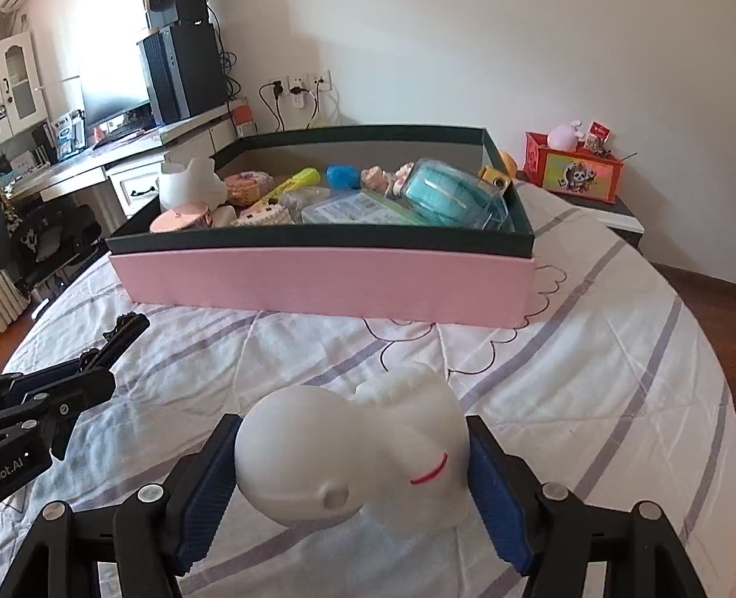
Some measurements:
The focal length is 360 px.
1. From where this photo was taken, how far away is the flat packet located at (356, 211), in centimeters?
The camera is 23.9 cm from the flat packet located at (356, 211).
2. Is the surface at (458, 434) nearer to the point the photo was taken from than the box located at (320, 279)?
yes
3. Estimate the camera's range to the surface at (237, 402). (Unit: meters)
About 0.166 m.
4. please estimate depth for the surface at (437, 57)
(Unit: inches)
The camera is 42.1 in from the surface at (437, 57).
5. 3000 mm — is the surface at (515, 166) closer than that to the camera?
yes
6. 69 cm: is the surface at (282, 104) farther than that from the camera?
yes
